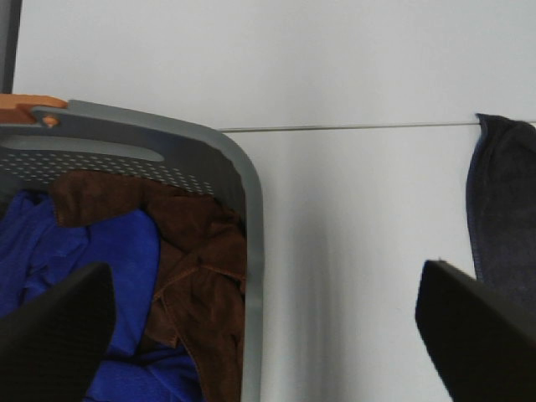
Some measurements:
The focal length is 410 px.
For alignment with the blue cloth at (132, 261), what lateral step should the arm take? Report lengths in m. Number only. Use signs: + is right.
-0.11
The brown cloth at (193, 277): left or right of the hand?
left
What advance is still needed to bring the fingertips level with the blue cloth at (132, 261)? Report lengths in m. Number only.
0.20
